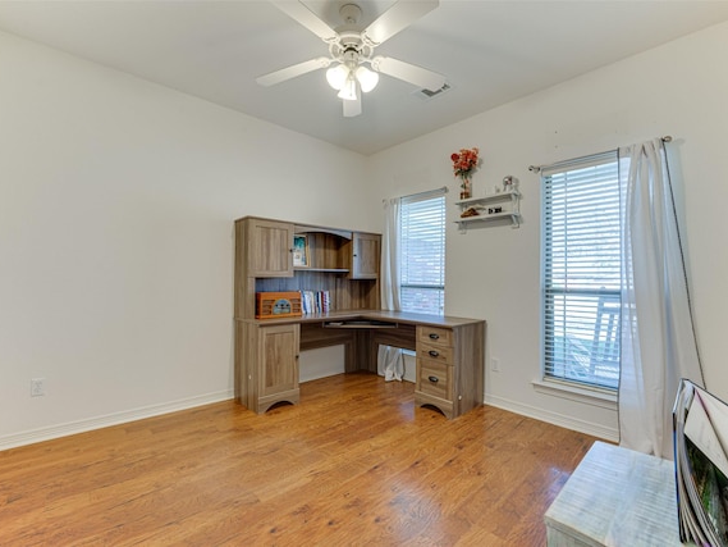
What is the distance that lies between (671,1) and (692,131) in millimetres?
800

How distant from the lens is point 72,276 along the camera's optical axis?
8.90 feet

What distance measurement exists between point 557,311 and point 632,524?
2228mm

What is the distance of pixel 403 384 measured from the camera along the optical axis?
13.0 feet

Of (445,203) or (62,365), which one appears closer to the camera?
(62,365)

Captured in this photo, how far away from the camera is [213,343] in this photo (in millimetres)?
3398

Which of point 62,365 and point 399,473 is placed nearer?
point 399,473

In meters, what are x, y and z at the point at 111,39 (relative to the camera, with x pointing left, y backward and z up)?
(1.77, -2.53, 1.65)

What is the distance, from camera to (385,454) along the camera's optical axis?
2412mm

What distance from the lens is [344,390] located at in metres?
3.78

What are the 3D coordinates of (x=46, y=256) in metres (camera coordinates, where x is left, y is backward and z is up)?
(2.29, -2.62, 0.12)

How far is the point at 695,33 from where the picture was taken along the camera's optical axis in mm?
2328

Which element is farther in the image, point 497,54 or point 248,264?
point 248,264

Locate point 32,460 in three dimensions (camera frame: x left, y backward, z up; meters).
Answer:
(2.12, -2.32, -1.20)

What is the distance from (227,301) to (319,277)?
1114mm

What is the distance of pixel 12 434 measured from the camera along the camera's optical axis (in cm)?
249

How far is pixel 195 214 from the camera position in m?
3.31

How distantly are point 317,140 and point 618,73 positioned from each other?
2937mm

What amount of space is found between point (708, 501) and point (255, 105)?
3869 millimetres

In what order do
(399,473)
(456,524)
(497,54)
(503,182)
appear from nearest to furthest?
(456,524), (399,473), (497,54), (503,182)

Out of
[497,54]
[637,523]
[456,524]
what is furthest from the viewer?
[497,54]

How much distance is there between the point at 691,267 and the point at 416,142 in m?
2.82

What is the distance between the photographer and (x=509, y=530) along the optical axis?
168 centimetres
